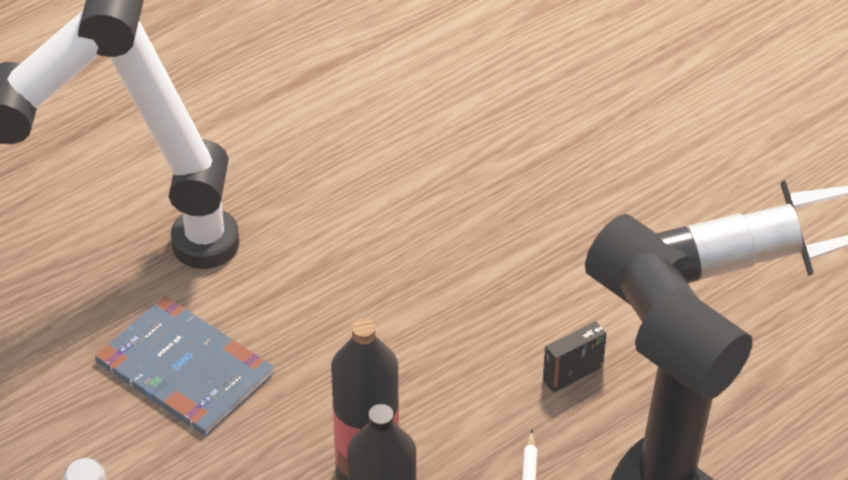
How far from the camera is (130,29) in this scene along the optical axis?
9.565 feet

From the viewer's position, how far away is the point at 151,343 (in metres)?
3.138

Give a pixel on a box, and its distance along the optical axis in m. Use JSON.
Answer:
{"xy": [574, 356], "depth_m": 3.066}

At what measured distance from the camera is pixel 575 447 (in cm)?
303.4

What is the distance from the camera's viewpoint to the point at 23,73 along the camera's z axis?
2949 millimetres

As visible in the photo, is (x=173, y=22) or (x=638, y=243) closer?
(x=638, y=243)

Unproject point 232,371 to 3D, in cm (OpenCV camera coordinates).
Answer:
(-27.3, 18.8, 310.4)

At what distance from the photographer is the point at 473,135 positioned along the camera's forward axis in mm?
3449

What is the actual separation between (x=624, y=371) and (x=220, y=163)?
659 millimetres

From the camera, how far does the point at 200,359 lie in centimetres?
311.8

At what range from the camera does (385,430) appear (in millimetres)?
2682

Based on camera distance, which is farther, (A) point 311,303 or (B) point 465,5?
(B) point 465,5

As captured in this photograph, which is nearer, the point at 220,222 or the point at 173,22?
the point at 220,222

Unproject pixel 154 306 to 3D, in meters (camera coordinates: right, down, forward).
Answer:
(-0.394, 0.097, 3.186)

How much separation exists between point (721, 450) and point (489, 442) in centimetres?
32.3

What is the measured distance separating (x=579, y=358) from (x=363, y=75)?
0.712 meters

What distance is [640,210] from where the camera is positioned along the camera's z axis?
3341 millimetres

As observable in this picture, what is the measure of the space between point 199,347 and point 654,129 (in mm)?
832
